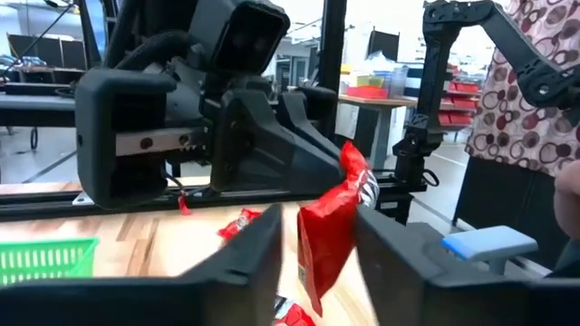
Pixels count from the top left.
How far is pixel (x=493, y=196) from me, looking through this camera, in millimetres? Somewhere near 2037 mm.
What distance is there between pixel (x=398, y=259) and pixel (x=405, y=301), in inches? About 0.4 in, straight-line.
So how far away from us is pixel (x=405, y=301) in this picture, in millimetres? Maybe 69 mm.
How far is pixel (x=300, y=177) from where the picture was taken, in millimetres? I'd say 156 mm.
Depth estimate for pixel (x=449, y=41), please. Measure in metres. About 0.630 m from the camera.
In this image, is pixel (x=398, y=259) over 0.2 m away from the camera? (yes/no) No
